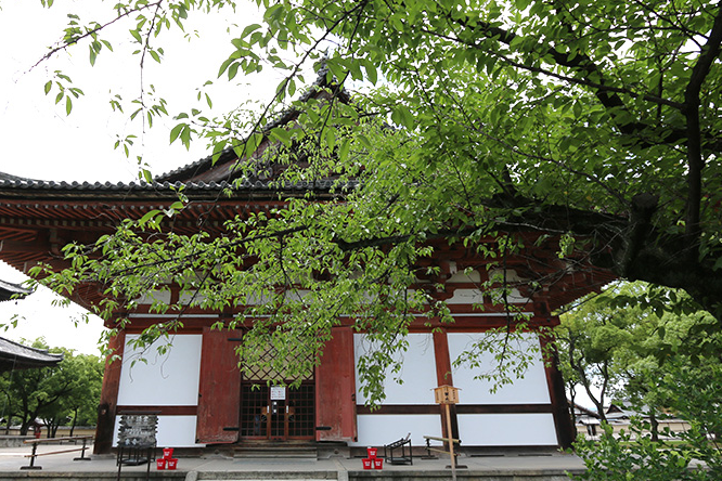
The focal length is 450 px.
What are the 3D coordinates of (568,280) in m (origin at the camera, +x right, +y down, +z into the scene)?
(4.00, 0.75, 9.21)

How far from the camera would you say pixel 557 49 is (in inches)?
115

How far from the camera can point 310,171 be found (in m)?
5.06

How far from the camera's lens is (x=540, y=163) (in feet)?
12.3

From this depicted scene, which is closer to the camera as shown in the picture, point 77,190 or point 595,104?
point 595,104

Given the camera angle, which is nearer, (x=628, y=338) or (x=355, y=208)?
(x=355, y=208)

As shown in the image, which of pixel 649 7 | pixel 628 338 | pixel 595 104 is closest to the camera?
pixel 649 7

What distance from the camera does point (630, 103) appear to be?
319 centimetres

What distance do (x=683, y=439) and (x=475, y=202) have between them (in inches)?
77.5

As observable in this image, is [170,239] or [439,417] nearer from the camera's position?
[170,239]

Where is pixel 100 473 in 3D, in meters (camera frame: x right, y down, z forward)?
(-4.14, 3.68, 6.99)

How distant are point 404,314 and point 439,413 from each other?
218 inches

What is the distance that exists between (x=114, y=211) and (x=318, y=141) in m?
4.41

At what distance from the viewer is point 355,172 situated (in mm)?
4851

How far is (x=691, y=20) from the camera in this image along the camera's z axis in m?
2.98

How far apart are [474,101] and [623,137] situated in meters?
1.58

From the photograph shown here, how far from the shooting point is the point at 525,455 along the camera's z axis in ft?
30.9

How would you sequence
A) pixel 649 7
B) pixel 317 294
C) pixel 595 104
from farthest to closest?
pixel 317 294
pixel 595 104
pixel 649 7

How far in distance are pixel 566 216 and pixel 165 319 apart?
7.93 meters

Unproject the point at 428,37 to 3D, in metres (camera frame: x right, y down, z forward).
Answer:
(0.50, -1.54, 3.42)

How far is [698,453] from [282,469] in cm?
671

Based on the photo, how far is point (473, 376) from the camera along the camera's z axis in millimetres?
9445

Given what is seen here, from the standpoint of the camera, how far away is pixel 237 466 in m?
7.76
